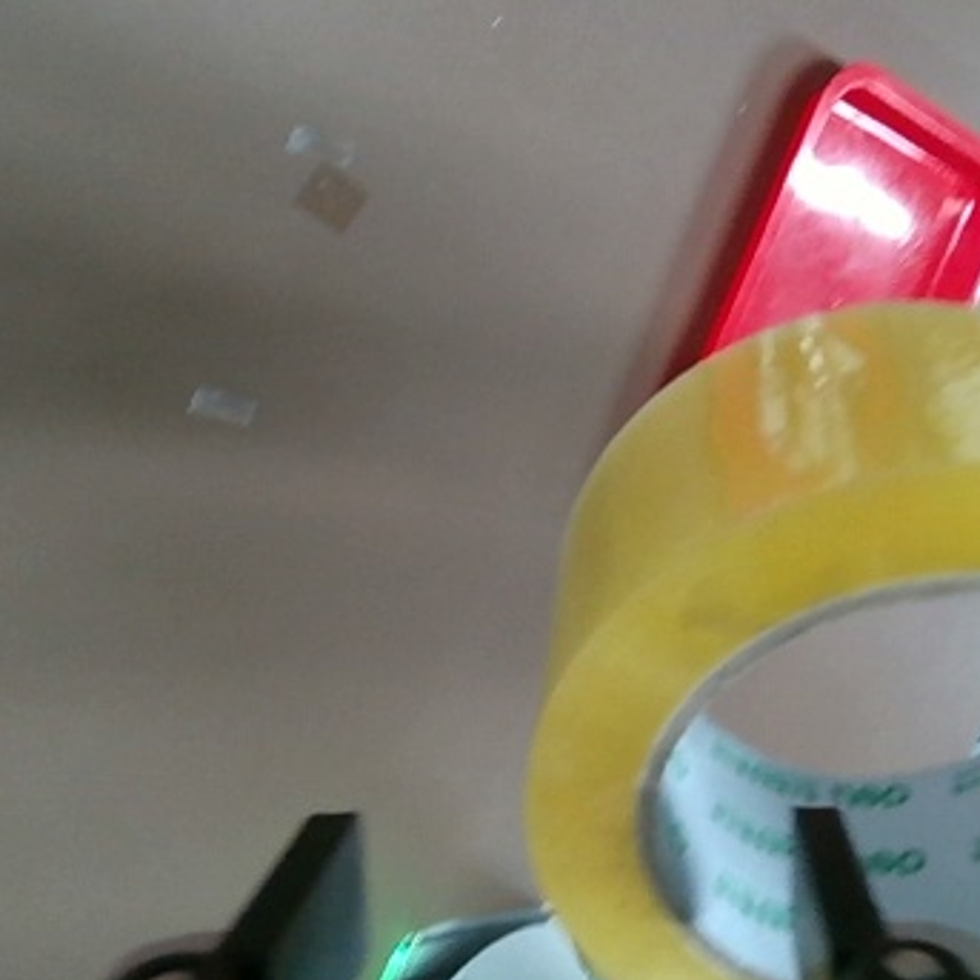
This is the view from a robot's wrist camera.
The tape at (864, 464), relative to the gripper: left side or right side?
Right

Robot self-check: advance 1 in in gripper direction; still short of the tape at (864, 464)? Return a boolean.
False

